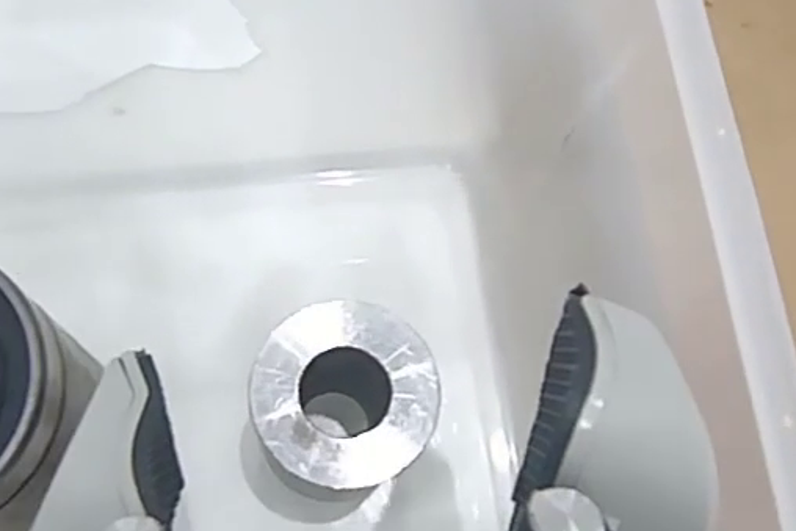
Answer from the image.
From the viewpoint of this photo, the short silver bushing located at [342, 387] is 16 cm away.
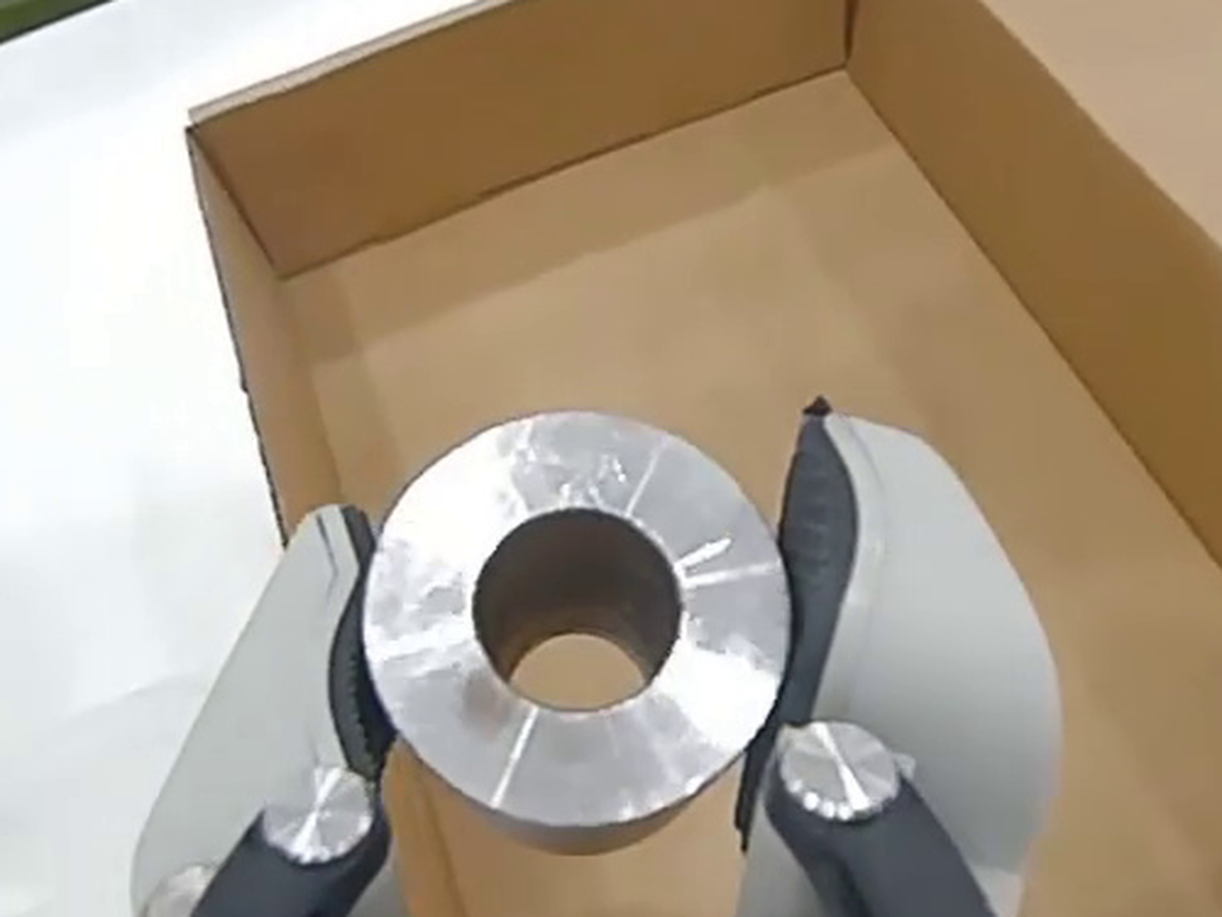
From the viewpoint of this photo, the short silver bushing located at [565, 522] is 11 cm away.
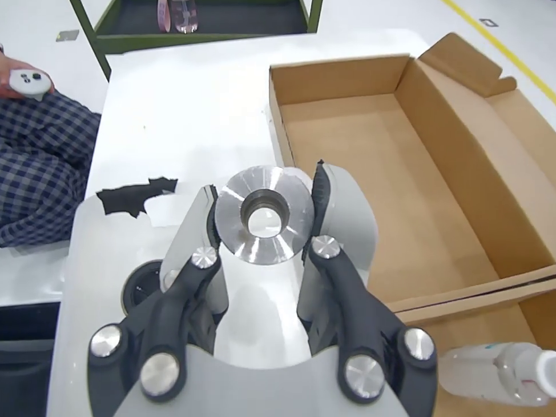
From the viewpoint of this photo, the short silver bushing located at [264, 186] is 11 cm away.
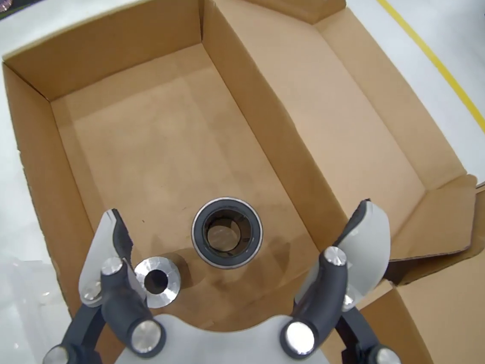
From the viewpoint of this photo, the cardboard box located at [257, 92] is 20 cm away.
